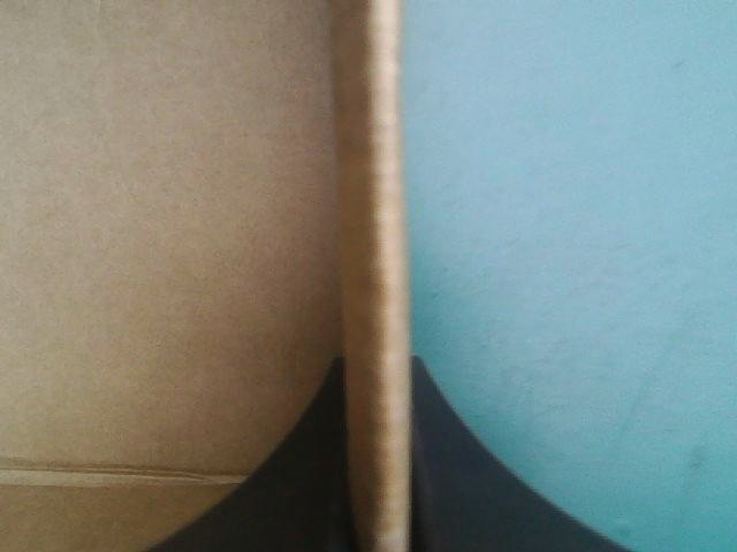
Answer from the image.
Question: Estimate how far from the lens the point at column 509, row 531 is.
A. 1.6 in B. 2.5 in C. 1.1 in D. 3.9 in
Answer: B.

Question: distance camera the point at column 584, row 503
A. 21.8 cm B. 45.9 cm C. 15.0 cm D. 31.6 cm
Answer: A.

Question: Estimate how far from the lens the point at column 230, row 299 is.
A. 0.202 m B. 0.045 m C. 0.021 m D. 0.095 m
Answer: A.

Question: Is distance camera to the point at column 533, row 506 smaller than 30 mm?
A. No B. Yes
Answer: A.

